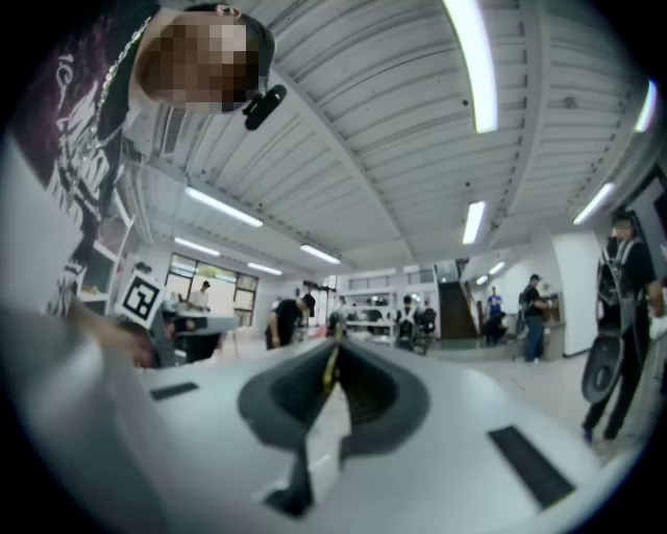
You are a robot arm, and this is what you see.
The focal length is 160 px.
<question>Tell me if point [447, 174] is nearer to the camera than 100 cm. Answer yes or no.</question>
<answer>no</answer>
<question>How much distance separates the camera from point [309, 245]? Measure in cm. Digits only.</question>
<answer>323.3</answer>
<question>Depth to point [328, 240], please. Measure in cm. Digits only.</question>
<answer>377.9</answer>
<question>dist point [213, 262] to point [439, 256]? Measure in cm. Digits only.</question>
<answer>762.8</answer>
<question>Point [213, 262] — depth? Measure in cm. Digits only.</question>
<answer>499.6</answer>
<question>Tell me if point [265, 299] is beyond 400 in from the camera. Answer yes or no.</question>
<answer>no</answer>
